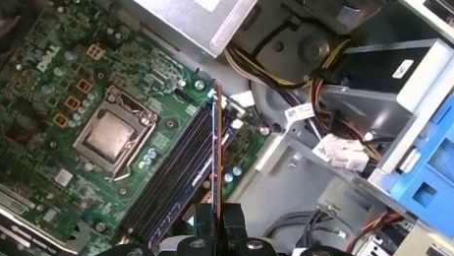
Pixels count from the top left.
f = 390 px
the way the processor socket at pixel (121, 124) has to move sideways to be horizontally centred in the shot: right.
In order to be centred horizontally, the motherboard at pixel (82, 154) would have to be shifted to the right.
